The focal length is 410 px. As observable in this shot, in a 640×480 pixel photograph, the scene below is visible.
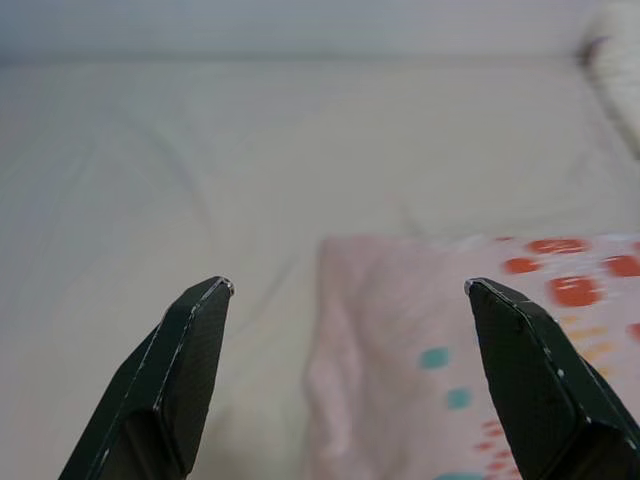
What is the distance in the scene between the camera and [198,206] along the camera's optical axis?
0.581 m

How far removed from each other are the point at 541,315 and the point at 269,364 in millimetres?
371

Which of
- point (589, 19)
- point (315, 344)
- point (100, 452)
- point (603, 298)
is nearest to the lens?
point (100, 452)

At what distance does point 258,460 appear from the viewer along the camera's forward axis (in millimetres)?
364

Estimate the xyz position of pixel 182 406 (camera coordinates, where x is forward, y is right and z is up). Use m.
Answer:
(0.075, -0.026, -0.031)

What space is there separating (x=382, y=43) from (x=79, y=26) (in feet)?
2.102

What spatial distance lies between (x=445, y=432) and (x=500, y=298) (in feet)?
0.769

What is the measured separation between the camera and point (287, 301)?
47.0 cm

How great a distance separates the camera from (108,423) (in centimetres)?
6.3

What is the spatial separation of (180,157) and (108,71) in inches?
14.28

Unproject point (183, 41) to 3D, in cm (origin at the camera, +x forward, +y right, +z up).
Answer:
(86.4, -29.7, 41.9)

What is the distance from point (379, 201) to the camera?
1.890 ft

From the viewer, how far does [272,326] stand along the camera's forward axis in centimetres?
45.1

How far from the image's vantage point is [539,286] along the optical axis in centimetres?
32.7

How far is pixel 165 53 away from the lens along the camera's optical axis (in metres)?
0.883

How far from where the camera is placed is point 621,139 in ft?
2.229

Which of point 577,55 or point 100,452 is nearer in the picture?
point 100,452

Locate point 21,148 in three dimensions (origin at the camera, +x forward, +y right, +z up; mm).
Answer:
(767, -570, 170)

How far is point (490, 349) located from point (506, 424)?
0.017 m

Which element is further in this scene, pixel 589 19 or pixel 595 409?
pixel 589 19

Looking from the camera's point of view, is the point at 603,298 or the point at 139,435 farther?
the point at 603,298

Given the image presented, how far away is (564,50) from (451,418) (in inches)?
34.17

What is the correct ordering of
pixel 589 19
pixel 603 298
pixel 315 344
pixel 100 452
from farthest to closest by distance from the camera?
pixel 589 19, pixel 315 344, pixel 603 298, pixel 100 452
